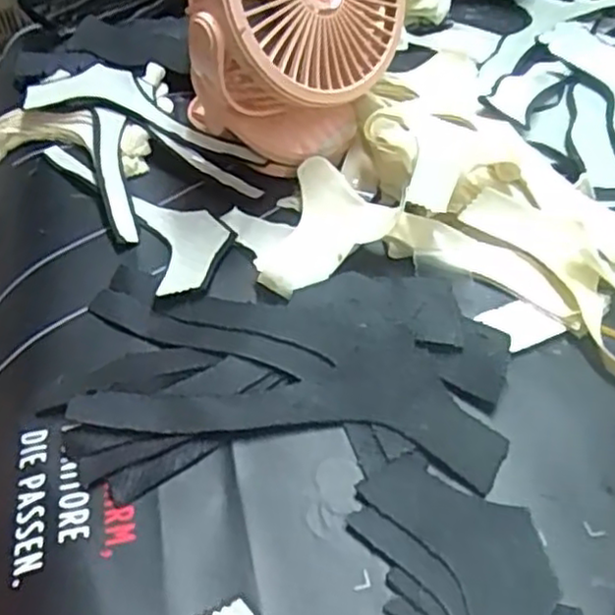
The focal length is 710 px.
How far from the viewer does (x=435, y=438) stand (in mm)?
321

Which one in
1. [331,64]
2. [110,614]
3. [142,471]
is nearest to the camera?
[110,614]

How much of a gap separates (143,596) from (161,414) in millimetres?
78

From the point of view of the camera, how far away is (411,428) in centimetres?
32.4

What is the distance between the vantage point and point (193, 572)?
0.281 meters

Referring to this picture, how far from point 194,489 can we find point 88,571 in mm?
52

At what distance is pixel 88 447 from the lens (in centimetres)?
31.8

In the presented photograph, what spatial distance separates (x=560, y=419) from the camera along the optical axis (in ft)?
1.089

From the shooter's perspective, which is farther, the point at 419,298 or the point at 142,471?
the point at 419,298

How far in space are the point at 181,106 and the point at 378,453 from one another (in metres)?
0.322

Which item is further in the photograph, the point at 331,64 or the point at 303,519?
the point at 331,64

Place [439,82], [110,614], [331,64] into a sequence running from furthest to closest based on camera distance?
[439,82] → [331,64] → [110,614]

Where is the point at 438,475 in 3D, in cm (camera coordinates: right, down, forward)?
(5.5, 7.1, 31.1)

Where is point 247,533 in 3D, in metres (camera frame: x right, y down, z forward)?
(-0.025, 0.091, 0.294)

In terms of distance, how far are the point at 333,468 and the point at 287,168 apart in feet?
0.675

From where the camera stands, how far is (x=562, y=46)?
0.537 m

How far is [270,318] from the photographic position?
0.358 m

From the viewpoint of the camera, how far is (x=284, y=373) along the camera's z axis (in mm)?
338

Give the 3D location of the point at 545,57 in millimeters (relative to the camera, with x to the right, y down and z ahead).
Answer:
(170, -179, 509)

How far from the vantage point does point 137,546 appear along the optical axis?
29.0 cm

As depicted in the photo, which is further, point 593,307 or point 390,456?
point 593,307

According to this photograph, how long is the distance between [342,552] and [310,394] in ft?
0.236

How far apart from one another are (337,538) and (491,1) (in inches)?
18.36
